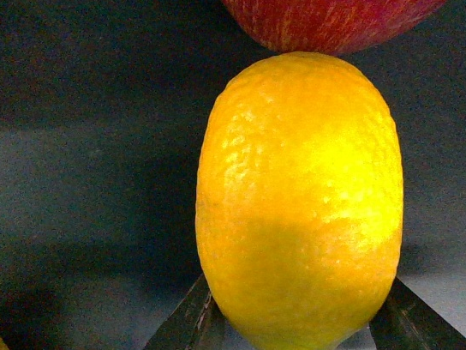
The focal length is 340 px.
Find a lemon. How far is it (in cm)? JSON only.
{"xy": [300, 211], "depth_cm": 6.5}
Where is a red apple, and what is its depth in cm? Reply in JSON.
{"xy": [334, 17], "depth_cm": 6.7}
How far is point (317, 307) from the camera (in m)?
0.069
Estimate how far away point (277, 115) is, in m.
0.067
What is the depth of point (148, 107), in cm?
11.3
